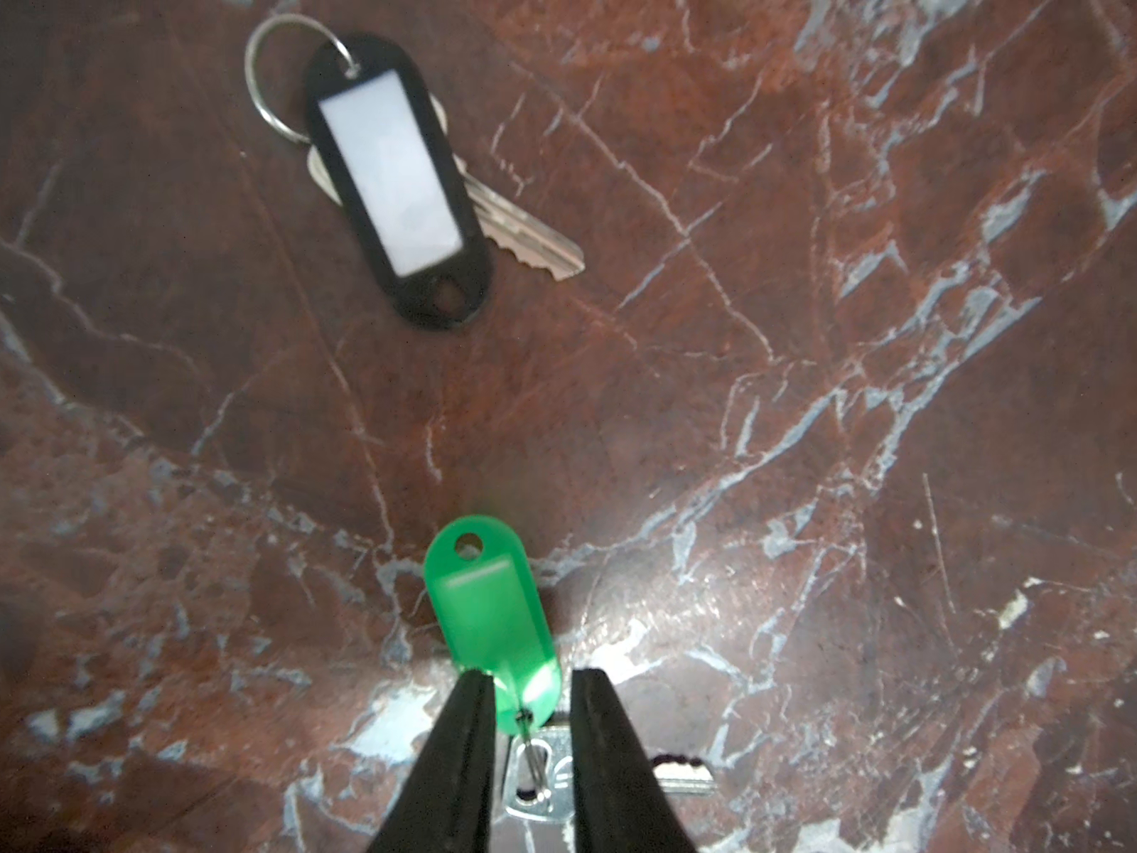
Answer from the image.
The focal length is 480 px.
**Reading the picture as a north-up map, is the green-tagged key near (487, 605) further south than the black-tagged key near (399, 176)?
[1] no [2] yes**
[2]

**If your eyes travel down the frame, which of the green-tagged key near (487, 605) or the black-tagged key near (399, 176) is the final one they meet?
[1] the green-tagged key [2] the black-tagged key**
[1]

